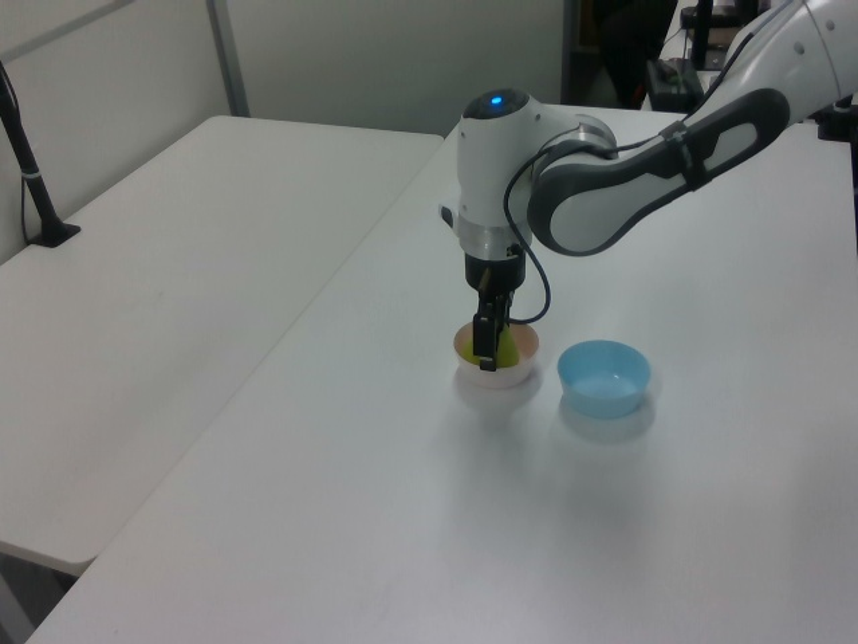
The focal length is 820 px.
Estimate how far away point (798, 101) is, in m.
0.764
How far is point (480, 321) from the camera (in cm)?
96.9
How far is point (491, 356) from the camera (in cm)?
99.5
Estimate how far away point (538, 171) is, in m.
0.847
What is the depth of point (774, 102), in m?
0.748
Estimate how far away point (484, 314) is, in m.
0.978
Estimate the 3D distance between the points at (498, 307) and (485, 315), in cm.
2.7
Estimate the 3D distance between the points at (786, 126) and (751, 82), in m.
0.057
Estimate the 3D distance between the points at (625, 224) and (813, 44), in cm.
23.0
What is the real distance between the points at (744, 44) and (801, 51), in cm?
5.3
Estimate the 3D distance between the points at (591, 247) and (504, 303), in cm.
20.8
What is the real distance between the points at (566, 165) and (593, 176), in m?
0.035
